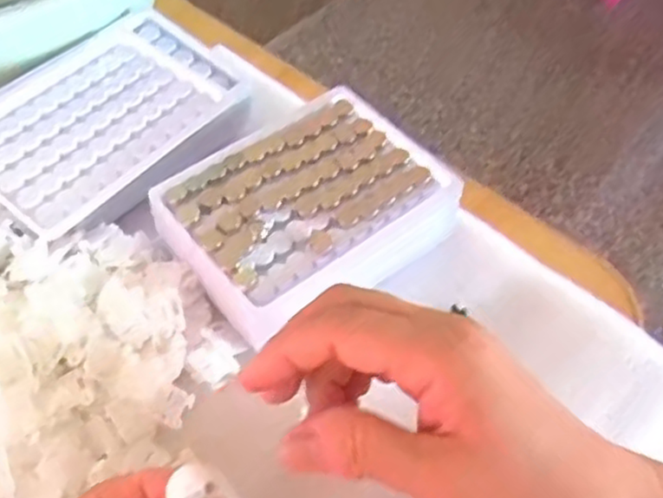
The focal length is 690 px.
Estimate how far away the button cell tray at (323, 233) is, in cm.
35.8
